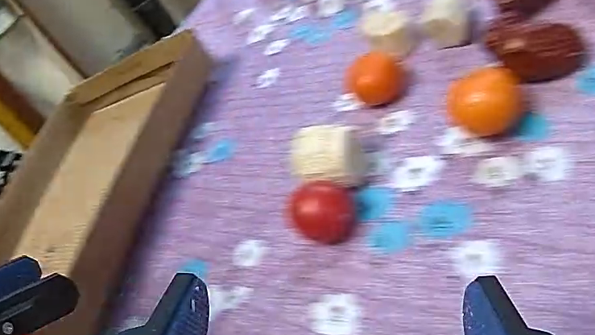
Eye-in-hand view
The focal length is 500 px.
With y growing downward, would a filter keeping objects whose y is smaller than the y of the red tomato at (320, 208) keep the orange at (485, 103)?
Yes.
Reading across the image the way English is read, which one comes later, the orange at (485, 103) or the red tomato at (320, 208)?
The orange.
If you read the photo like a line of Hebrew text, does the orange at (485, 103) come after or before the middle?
Before.
